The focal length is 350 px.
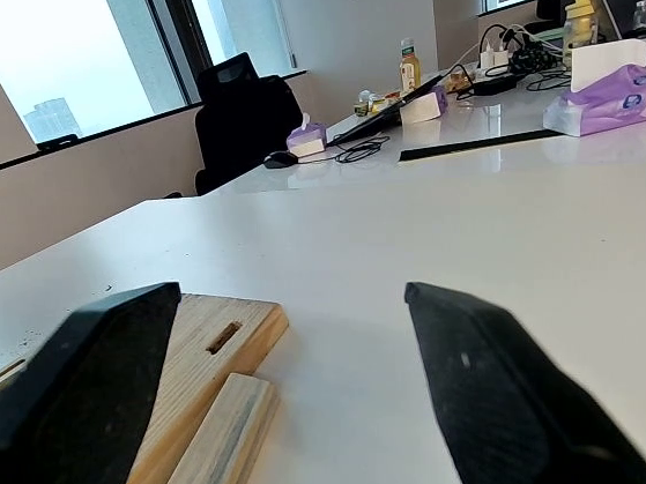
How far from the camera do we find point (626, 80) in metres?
0.522

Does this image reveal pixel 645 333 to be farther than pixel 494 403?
Yes

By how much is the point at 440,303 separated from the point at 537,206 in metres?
0.367

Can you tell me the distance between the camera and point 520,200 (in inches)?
16.15

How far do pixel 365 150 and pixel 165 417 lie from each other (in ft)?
2.369

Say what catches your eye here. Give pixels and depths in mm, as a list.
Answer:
- black office chair [243, 113]: 1610 mm

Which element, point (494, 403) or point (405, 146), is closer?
point (494, 403)

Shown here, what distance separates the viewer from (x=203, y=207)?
2.476ft

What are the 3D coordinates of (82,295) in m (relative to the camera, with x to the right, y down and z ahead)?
(-0.352, 0.078, 0.491)

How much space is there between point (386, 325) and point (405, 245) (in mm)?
131

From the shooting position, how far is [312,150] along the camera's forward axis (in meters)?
0.948

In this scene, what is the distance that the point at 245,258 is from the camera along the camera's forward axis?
1.511 feet

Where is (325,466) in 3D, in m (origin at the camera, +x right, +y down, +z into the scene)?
(0.001, 0.123, 0.183)

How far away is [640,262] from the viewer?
10.68 inches

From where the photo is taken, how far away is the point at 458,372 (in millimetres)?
75

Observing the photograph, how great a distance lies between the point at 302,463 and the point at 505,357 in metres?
0.169

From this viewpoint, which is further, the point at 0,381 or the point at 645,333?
the point at 0,381

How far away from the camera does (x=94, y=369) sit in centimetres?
6.1
